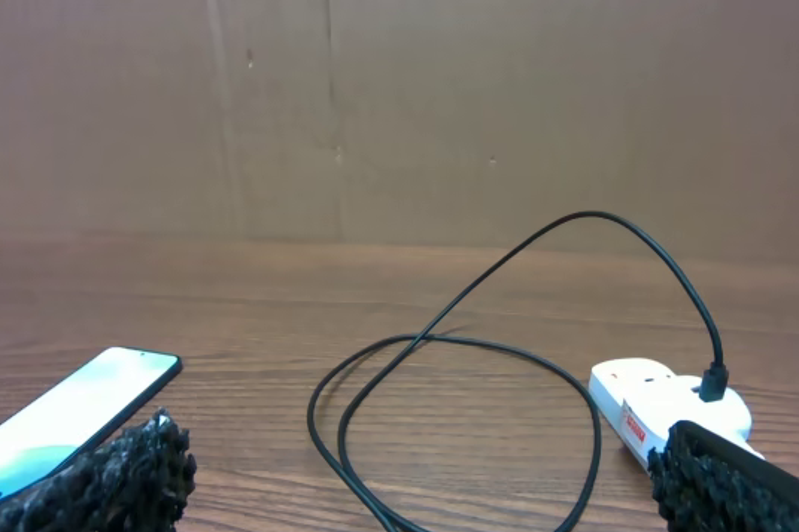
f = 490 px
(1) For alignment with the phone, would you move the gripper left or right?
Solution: left
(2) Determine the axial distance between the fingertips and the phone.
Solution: roughly 20.3 cm
